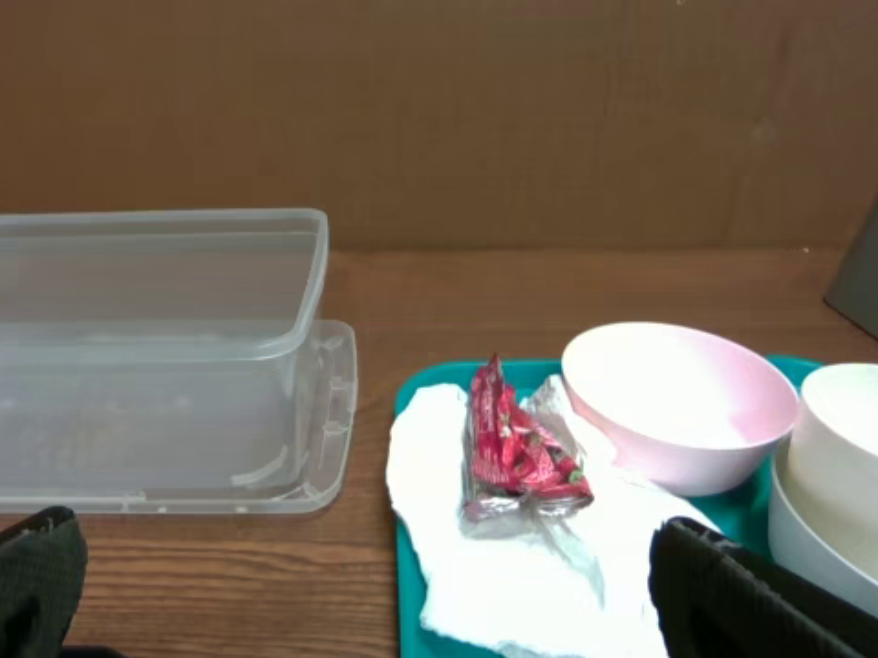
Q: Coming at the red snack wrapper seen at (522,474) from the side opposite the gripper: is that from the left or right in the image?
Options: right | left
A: right
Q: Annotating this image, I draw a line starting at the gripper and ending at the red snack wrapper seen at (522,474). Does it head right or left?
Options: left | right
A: right
